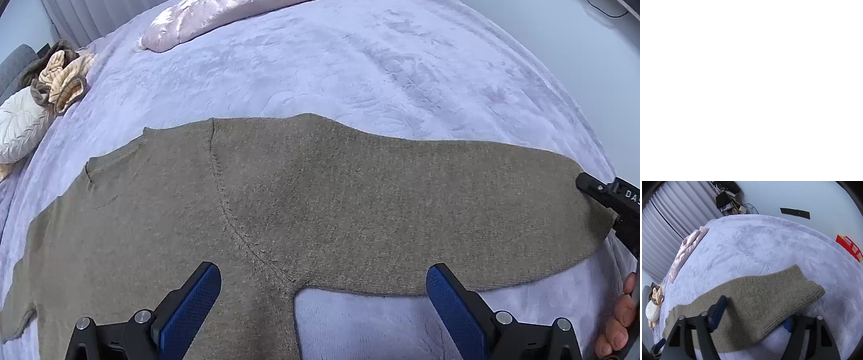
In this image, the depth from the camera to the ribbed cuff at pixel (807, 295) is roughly 0.072 m.
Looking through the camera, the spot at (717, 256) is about 0.226 m away.
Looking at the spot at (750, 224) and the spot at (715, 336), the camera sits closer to the spot at (715, 336).
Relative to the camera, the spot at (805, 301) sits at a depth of 0.071 m.
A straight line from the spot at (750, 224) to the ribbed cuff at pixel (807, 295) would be 0.270 m long.
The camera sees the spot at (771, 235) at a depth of 0.183 m.
